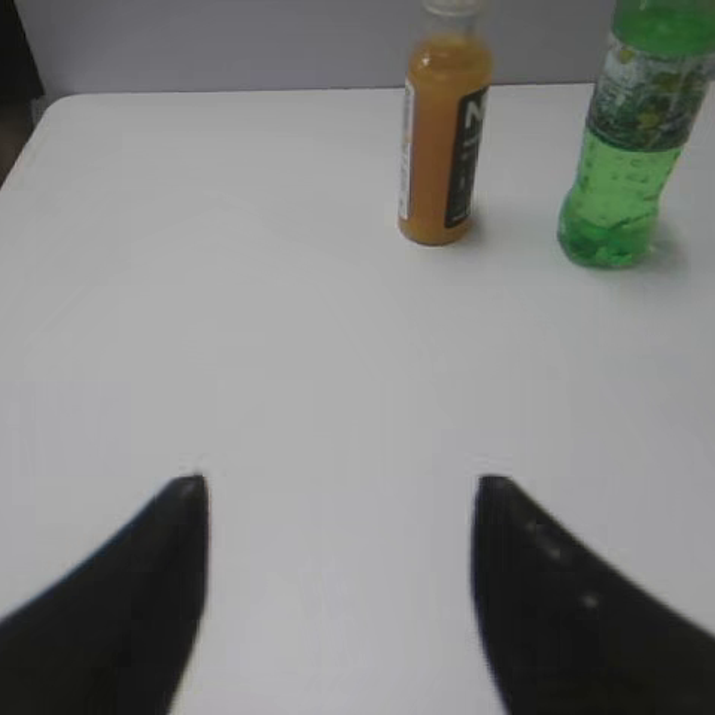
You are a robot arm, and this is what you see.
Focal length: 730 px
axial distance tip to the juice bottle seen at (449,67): 34 centimeters
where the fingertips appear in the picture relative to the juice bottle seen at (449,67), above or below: Below
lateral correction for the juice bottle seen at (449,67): Right
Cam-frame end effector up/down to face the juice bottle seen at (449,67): Up
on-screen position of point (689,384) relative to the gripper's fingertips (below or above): Above
